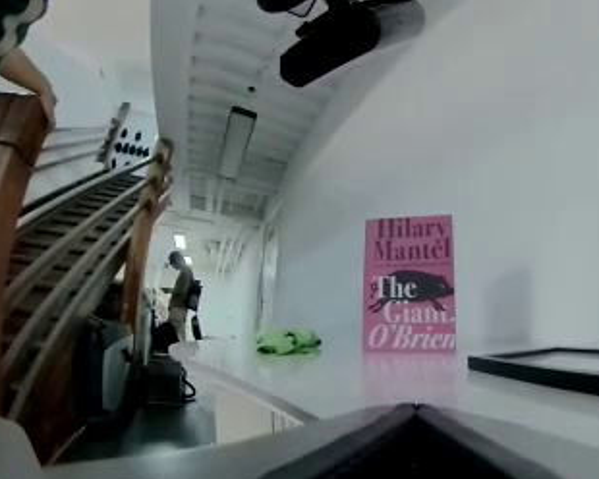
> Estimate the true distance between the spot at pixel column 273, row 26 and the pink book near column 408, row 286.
1.987 m
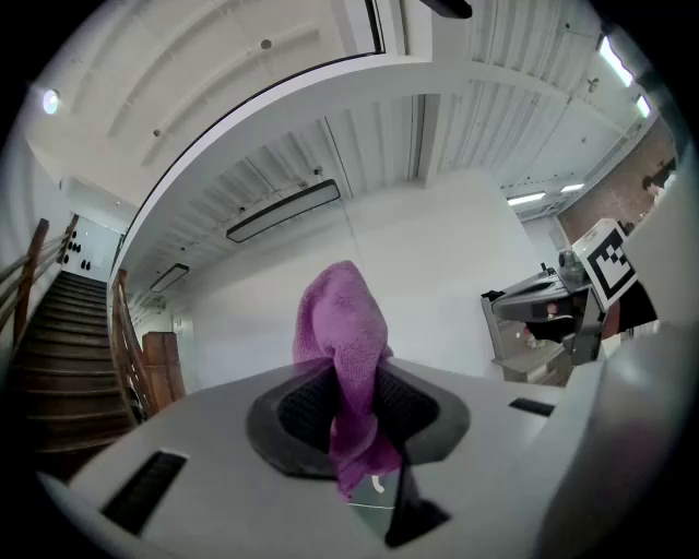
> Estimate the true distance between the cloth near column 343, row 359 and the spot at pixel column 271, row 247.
2.164 m
